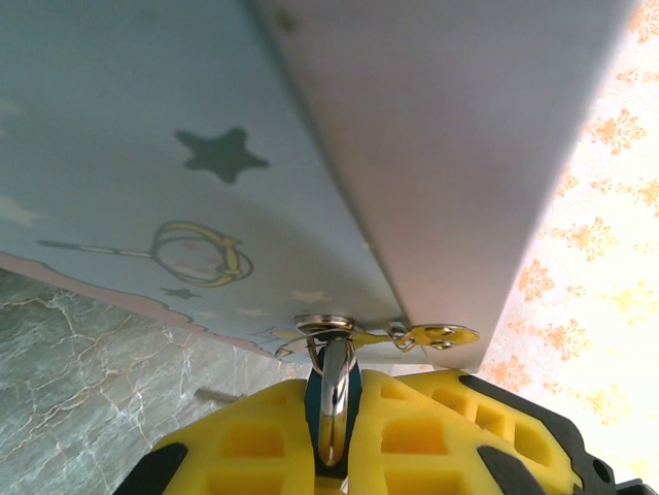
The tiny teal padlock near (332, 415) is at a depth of 7 cm.
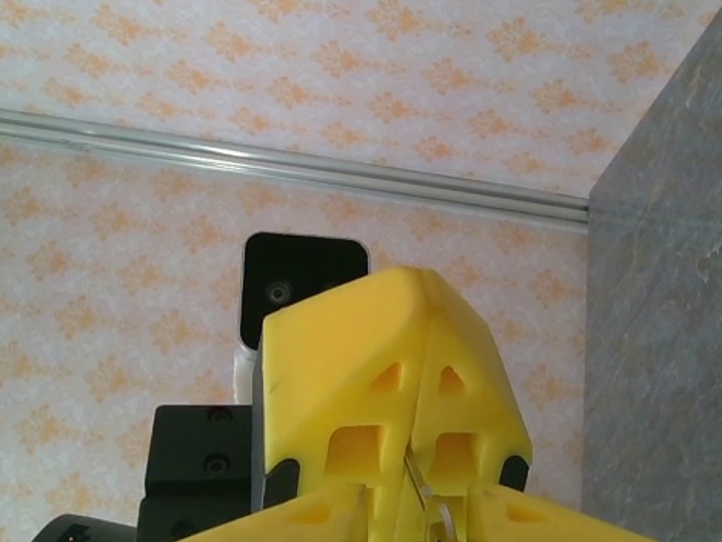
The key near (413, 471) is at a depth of 11 cm.
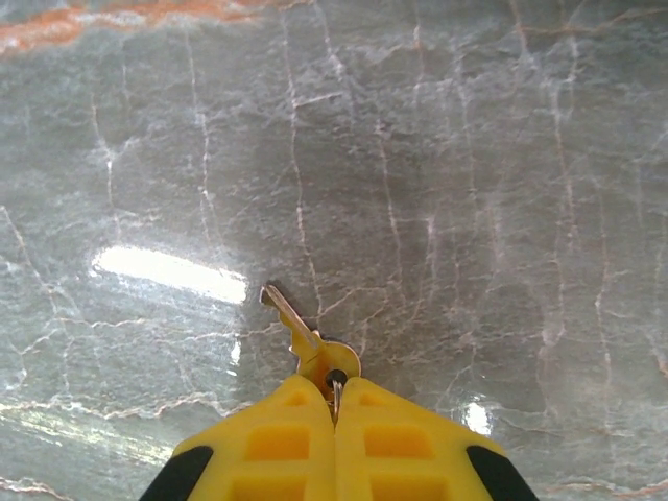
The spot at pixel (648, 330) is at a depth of 9 cm.
